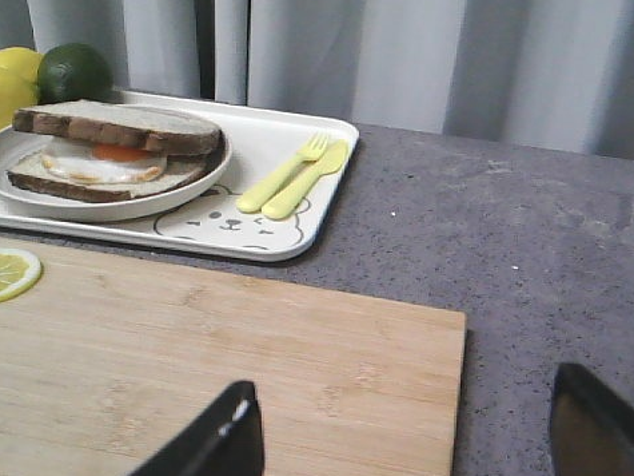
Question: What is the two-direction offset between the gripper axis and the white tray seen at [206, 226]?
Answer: 157 mm to the left; 99 mm down.

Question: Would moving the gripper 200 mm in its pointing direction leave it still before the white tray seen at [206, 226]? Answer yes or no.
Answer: Yes.

